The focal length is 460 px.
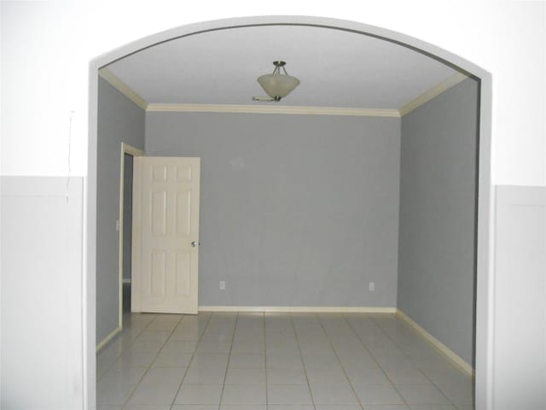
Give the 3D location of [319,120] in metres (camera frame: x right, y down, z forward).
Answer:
(0.64, -1.17, 6.35)

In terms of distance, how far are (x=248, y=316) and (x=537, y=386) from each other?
13.0ft

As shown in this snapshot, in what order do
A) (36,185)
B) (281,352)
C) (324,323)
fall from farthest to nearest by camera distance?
(324,323) > (281,352) > (36,185)

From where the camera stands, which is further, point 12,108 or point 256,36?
point 256,36

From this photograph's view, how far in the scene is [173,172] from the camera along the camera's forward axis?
6055 millimetres

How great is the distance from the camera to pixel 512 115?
101 inches

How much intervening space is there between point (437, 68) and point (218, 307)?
159 inches

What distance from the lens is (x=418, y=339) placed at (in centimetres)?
517

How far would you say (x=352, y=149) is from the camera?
6379 millimetres

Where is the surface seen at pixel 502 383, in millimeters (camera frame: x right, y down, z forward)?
(1287, 1004, 2582)

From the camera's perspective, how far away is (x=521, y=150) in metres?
2.58

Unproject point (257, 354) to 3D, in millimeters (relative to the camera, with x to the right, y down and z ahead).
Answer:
(-156, 1481, 4547)

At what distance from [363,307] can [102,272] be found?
11.6ft

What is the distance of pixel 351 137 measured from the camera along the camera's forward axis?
6.37 m

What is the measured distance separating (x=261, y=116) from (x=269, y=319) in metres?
2.73

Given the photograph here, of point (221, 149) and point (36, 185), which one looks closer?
point (36, 185)

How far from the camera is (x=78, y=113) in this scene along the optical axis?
99.8 inches

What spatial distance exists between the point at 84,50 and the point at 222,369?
2.88m

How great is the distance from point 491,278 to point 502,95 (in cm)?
103

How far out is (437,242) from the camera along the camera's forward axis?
197 inches

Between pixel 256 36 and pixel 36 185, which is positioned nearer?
pixel 36 185

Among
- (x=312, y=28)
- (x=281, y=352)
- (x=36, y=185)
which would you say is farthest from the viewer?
(x=281, y=352)

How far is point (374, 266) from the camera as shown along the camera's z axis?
640 cm
